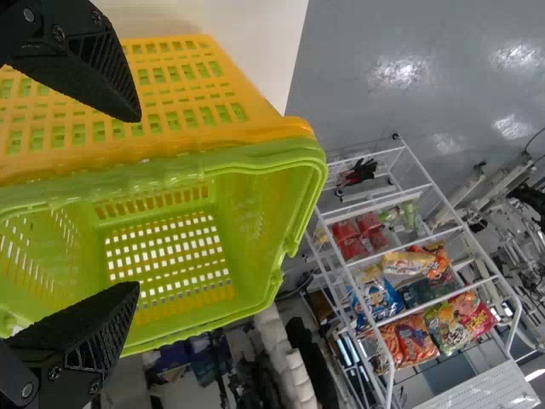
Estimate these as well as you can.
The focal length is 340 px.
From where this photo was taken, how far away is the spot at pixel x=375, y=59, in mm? 1446 mm
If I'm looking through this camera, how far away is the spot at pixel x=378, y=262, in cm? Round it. 160 cm
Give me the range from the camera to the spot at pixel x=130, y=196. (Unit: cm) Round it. 49 cm
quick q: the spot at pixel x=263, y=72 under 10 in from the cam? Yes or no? No
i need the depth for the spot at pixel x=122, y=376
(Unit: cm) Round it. 337 cm
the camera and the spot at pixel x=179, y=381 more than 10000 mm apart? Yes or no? No
